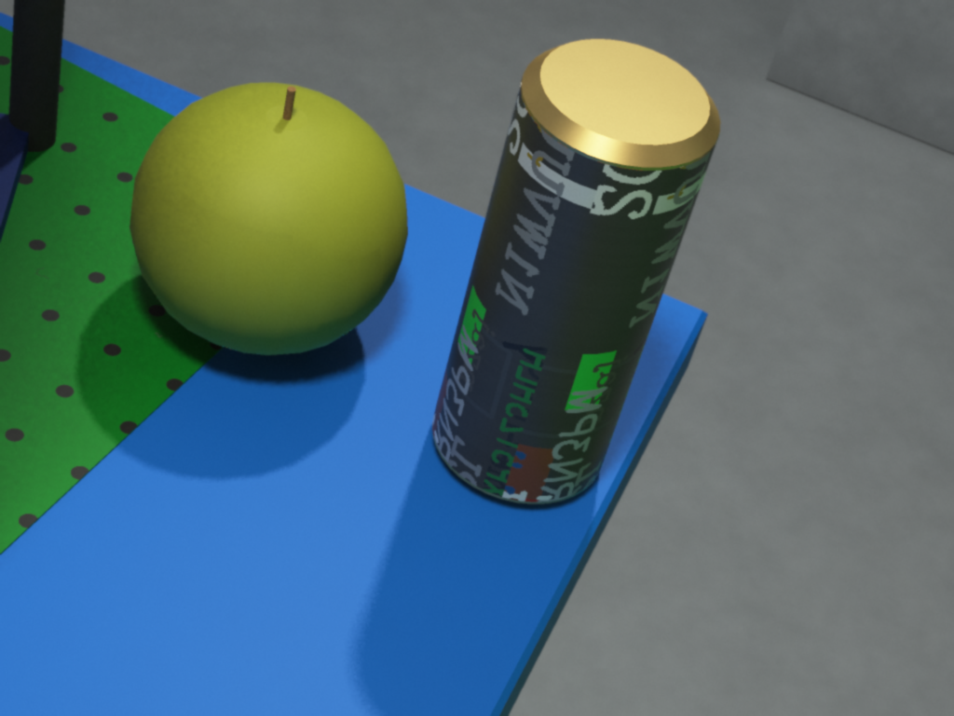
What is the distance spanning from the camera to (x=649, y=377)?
626 mm

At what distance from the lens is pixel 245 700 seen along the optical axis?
504 millimetres

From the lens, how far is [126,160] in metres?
0.651

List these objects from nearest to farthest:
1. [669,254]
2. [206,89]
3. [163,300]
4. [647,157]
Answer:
[647,157], [669,254], [163,300], [206,89]

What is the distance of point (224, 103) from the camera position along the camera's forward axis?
56.3 centimetres

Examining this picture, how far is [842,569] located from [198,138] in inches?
54.02

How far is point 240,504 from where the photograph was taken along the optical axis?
21.73 inches

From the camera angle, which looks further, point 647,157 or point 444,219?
point 444,219

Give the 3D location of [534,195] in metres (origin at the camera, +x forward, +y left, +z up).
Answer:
(0.501, -0.015, 0.042)

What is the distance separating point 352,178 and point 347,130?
0.71 inches

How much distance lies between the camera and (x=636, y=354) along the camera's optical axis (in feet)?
1.785

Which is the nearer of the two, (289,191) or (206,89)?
(289,191)

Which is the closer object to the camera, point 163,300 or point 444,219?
point 163,300

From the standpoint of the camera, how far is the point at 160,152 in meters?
0.561

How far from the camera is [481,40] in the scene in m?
2.356

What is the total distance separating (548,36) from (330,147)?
6.136 ft

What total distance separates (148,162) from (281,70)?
1692mm

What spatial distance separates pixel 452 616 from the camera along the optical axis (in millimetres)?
538

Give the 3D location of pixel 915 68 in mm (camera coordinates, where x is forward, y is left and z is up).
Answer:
(2330, -525, 346)

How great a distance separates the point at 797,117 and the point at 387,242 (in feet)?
6.146

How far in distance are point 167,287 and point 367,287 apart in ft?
0.189

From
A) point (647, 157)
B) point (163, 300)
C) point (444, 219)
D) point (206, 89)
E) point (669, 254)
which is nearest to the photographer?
point (647, 157)

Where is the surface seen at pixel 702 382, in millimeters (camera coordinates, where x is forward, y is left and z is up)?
(1985, -230, -25)
